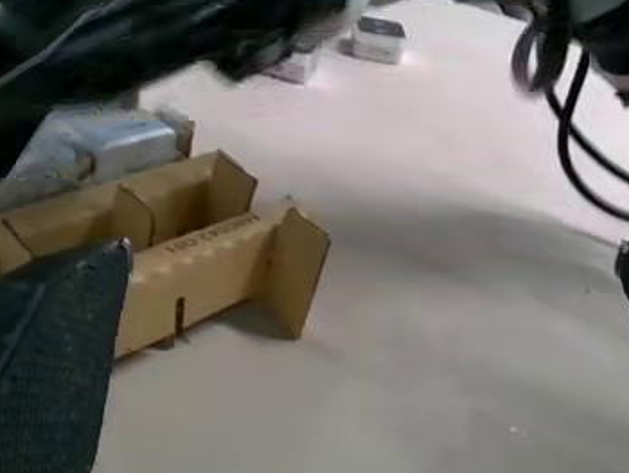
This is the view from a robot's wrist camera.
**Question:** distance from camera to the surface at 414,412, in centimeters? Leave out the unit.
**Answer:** 26.2

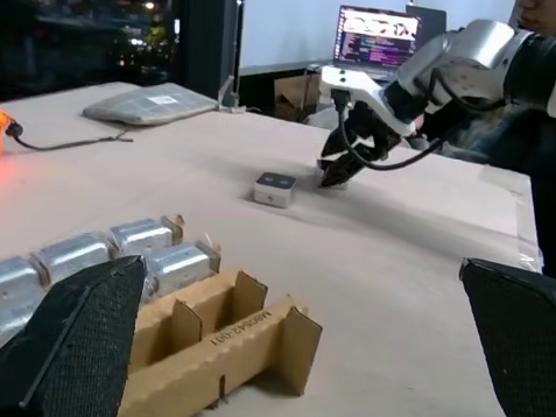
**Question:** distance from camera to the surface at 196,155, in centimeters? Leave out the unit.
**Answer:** 61.1

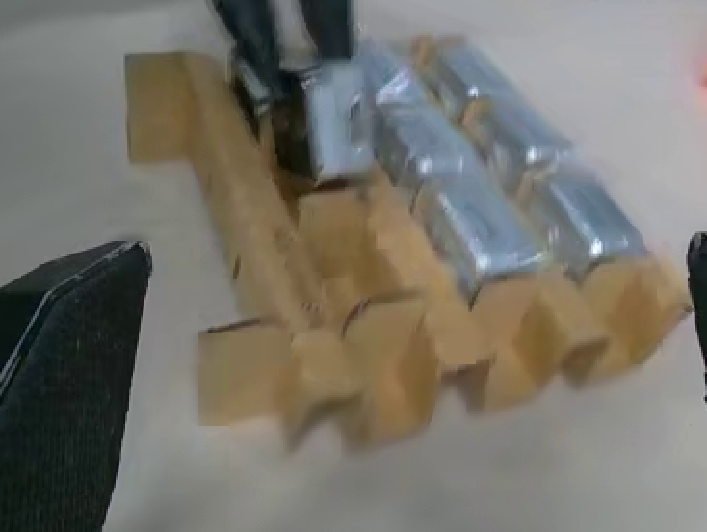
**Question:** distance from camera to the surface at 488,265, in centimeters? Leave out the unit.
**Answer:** 25.2

